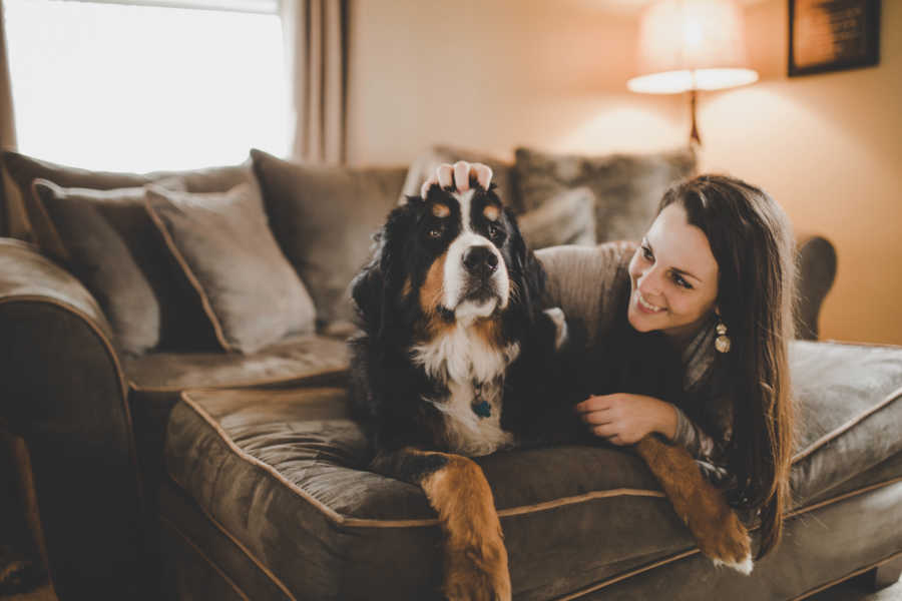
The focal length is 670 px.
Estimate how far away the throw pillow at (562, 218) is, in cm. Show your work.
Edges: (518, 218), (596, 218)
Physical span ≈ 30.4 cm
Span in the image = 596 - 518 = 78 px
Distance from the camera = focal length * physical span / span in the image = 670 * 30.4 / 78 = 261.1 cm
